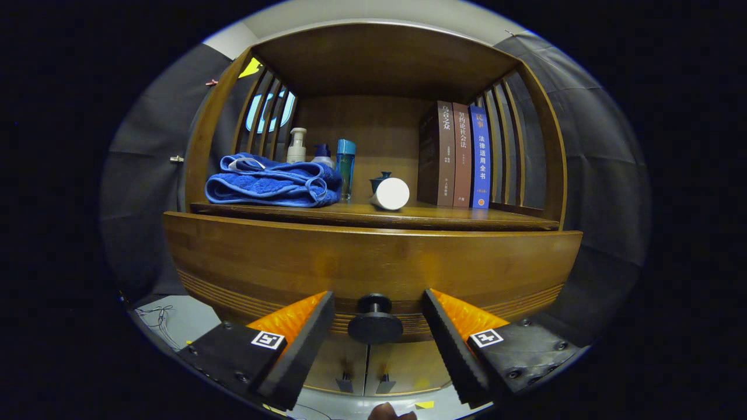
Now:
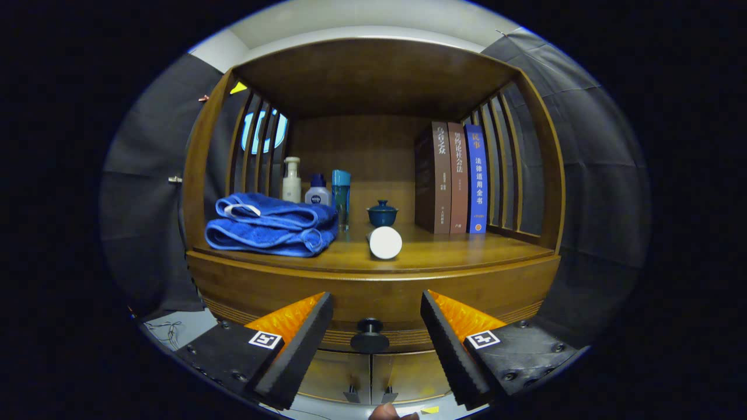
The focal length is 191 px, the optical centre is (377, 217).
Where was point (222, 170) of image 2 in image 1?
[226, 148]
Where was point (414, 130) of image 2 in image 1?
[419, 111]
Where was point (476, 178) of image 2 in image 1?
[479, 154]
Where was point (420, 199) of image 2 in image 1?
[423, 175]
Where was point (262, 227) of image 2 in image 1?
[266, 178]
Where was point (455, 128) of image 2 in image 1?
[460, 108]
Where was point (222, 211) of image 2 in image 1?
[225, 166]
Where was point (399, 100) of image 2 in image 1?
[406, 81]
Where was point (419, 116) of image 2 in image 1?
[424, 99]
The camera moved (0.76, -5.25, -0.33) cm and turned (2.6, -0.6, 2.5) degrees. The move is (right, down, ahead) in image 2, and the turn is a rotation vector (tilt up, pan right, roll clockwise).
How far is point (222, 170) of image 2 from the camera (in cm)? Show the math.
In image 1: (226, 148)
Lens distortion: too large to triangulate
Estimated depth ≈ 74.6 cm
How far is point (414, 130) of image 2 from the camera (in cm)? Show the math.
In image 1: (419, 111)
Lens distortion: too large to triangulate
Estimated depth ≈ 49.5 cm
